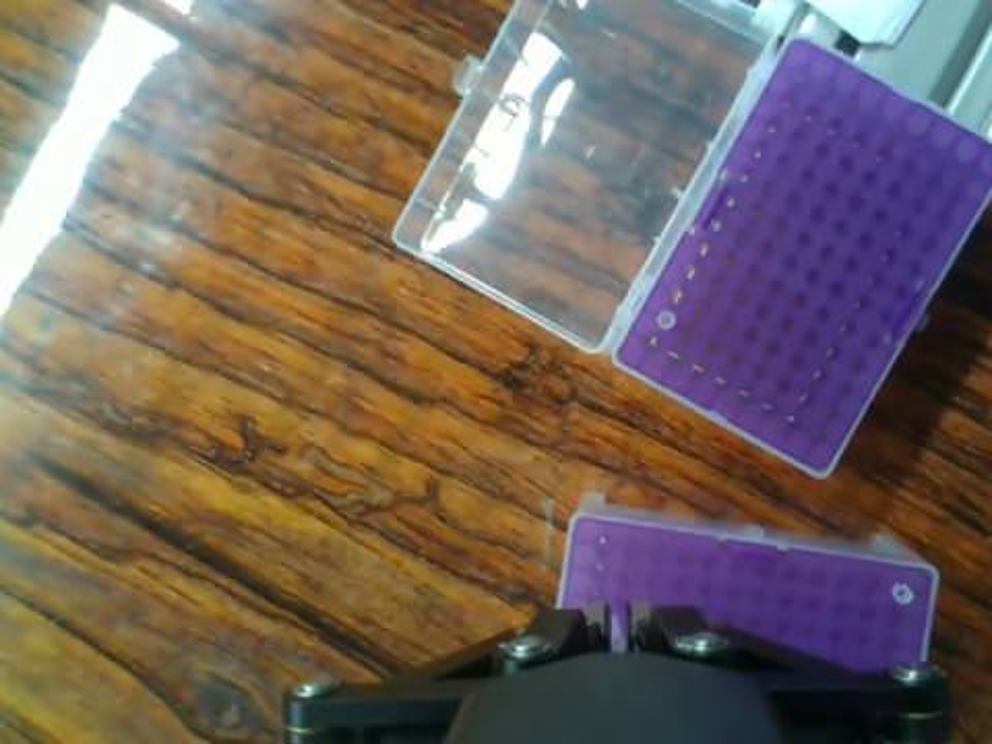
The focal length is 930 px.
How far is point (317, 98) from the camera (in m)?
0.343
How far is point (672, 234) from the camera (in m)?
0.305
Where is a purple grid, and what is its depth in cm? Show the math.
Location: (860, 178)
Endpoints: (723, 417), (902, 98)
Size in the image = sqrt((902 - 723)^2 + (417 - 98)^2) = 366 px
Physical size ≈ 11.7 cm
Depth = focal length * physical size / size in the image = 930 * 11.7 / 366 = 29.7 cm
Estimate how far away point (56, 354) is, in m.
0.348
